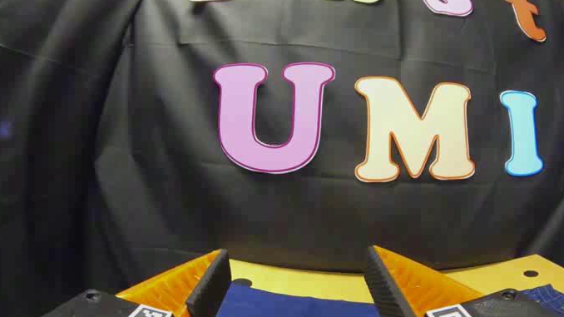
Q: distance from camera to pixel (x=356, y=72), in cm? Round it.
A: about 67 cm
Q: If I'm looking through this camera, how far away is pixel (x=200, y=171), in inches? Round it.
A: about 30 in
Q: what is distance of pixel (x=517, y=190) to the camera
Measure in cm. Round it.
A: about 60 cm
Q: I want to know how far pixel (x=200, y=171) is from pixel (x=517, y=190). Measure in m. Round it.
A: about 1.00 m
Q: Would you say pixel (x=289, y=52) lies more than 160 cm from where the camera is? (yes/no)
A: no
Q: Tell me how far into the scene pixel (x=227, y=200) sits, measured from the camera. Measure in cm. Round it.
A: about 75 cm
